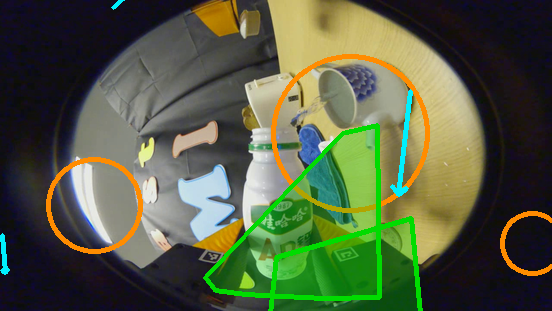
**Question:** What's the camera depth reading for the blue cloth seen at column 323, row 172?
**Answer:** The z-distance from the camera to the blue cloth seen at column 323, row 172 is 34.8 centimeters.

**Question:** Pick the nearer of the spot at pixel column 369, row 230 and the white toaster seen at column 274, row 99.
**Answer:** Checking the spot at pixel column 369, row 230 against the white toaster seen at column 274, row 99, the one with less depth is the spot at pixel column 369, row 230.

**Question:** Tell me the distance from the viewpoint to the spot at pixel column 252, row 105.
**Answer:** The camera's distance to the spot at pixel column 252, row 105 comes out to 38.2 centimeters.

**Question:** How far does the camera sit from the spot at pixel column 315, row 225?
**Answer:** The distance from the camera to the spot at pixel column 315, row 225 is 11.0 centimeters.

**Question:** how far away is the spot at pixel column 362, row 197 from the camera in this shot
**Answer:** The distance between the lens and the spot at pixel column 362, row 197 is 24.3 centimeters.

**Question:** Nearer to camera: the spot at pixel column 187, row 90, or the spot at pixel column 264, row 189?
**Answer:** The spot at pixel column 187, row 90 and the spot at pixel column 264, row 189 differ in depth, and the closer of them is the spot at pixel column 264, row 189.

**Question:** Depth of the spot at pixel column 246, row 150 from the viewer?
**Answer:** The spot at pixel column 246, row 150 has a depth from the camera of 58.2 centimeters.

